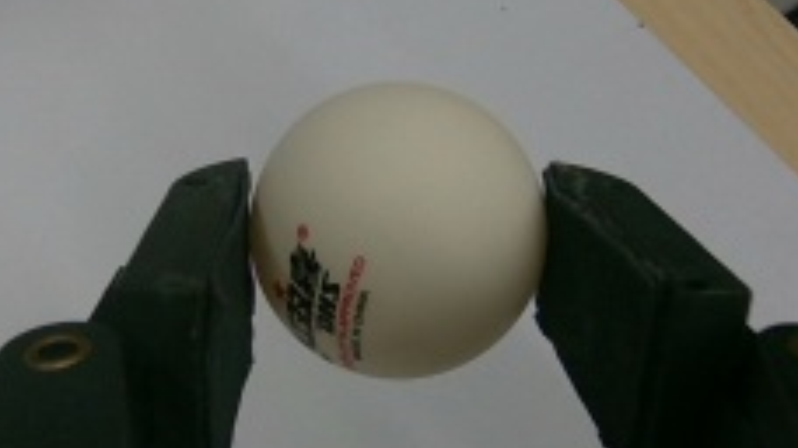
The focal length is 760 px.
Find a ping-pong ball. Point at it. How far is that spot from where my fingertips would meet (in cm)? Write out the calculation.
Where the fingertips would meet: at (394, 222), depth ≈ 11.2 cm
Ping-pong ball: at (400, 229), depth ≈ 8.2 cm
Ahead = object depth − fingertip depth = 8.2 − 11.2 = -3.0 cm
Right of the fingertips ≈ -0.2 cm
Down from the fingertips ≈ -0.1 cm
Total distance = √(ahead² + right² + down²) = √((-3.0)² + (-0.2)² + (-0.1)²) = 3.0 cm
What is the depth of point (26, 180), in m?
0.22
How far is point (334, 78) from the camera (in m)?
0.26
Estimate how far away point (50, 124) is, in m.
0.23
